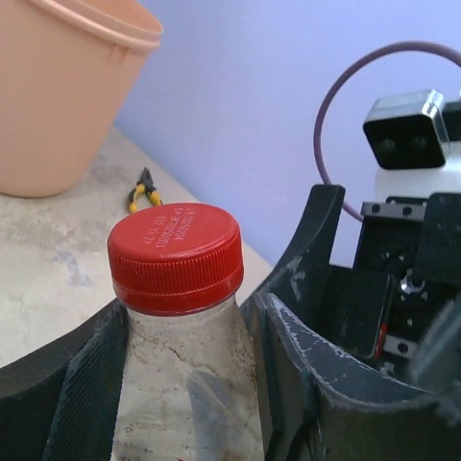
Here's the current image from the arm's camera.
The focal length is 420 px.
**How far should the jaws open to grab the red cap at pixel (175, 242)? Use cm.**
3.8

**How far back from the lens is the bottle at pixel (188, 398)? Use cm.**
13.0

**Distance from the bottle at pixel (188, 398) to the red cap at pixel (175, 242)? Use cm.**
5.1

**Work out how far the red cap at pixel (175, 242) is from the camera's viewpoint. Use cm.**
11.7

